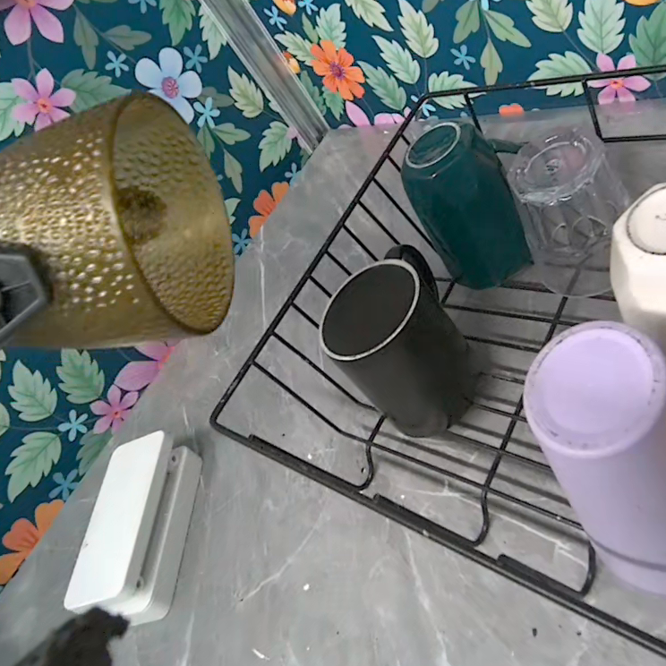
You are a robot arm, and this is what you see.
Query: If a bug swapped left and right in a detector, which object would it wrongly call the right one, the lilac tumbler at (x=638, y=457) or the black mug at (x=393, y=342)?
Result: The black mug.
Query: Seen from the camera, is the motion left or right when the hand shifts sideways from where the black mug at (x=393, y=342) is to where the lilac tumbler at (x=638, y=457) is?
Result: Right.
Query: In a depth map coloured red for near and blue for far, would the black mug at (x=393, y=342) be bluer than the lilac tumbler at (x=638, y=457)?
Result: Yes.
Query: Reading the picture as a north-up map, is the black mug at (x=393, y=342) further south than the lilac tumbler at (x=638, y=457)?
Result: No.
